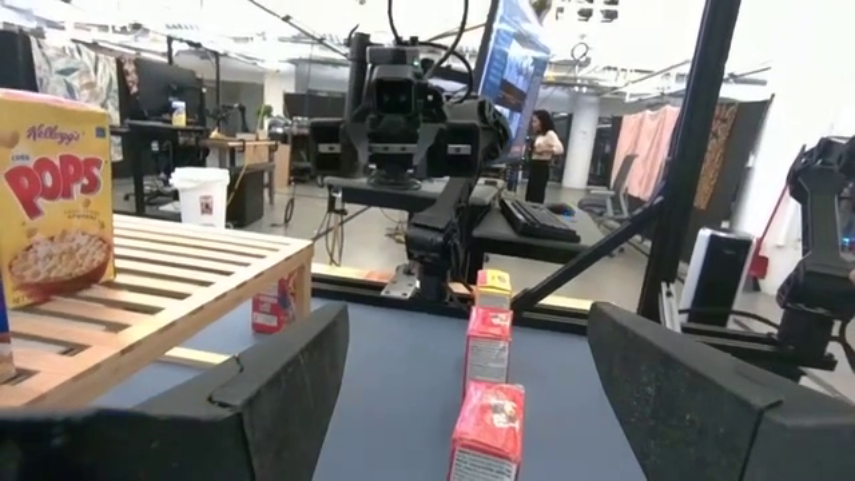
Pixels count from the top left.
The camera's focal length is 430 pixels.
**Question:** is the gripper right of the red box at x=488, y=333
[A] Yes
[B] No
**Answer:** [B]

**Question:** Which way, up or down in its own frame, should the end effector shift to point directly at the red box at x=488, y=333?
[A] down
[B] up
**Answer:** [A]

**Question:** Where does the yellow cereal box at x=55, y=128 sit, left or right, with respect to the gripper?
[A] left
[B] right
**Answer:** [A]

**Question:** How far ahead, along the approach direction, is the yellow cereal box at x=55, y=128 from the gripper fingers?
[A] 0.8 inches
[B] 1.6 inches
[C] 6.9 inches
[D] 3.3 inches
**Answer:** [C]

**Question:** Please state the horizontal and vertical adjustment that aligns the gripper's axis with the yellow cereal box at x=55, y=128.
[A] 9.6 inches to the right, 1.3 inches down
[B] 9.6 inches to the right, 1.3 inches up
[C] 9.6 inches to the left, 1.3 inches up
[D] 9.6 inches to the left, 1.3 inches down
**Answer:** [C]

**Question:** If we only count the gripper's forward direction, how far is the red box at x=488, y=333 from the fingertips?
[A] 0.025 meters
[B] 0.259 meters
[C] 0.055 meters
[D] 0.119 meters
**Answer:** [B]

